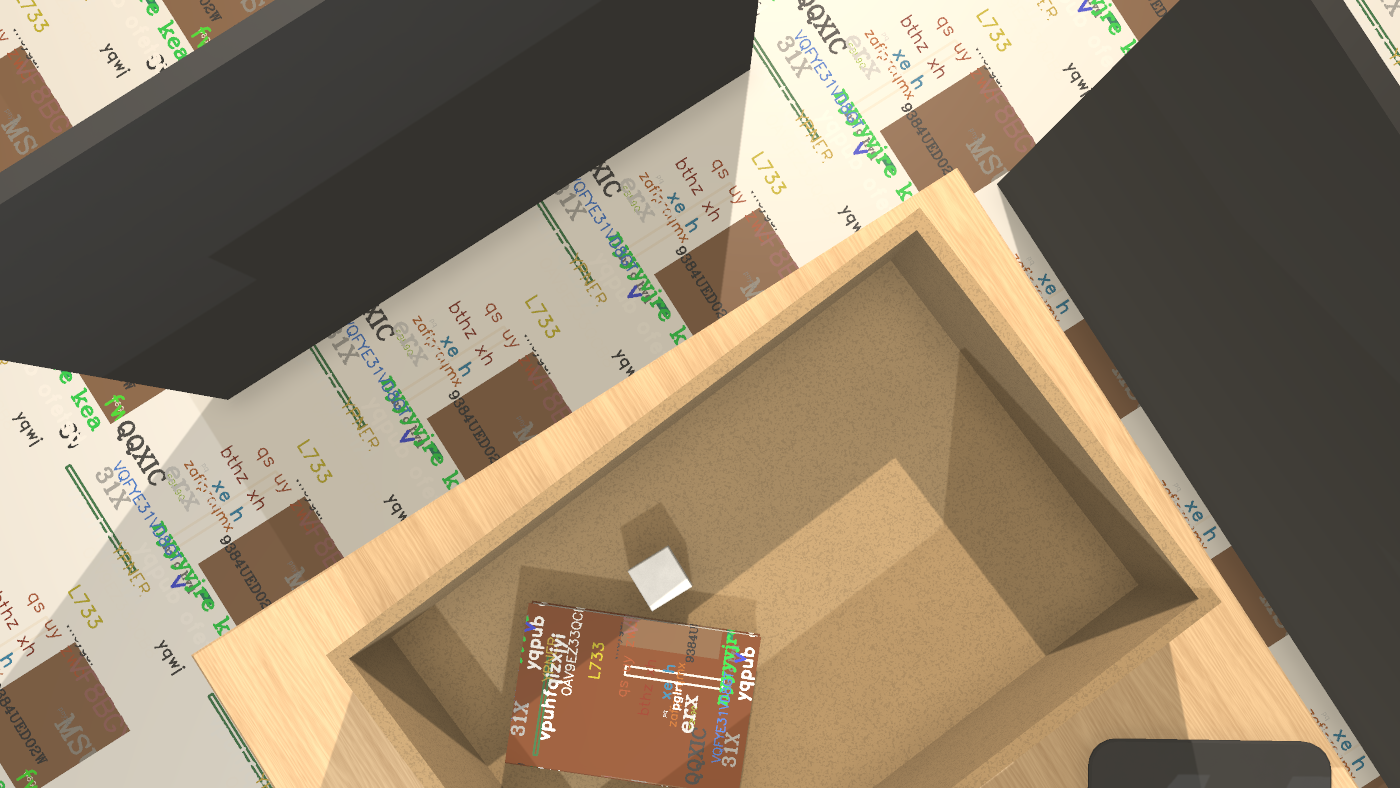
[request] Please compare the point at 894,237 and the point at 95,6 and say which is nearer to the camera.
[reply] point at 894,237
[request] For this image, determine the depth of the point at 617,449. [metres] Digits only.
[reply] 1.58
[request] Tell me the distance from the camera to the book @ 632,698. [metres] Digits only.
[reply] 1.75
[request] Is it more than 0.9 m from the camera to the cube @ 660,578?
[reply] yes
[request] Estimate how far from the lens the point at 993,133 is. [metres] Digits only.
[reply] 2.72
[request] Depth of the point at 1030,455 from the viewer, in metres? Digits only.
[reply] 1.80
